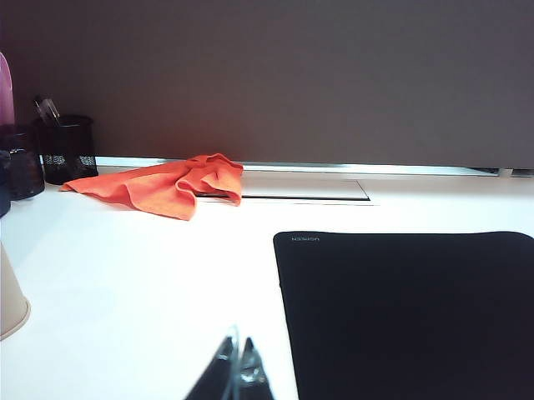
Q1. What advance is still needed to bring the fingertips level with the pale cup near 10,295, in millimeters? Digits only.
A1. 180

Q2. Need the left-right offset of the pale cup near 10,295 wrt the fingertips. In millimeters, please. Digits only. Count right as positive.
A2. -220

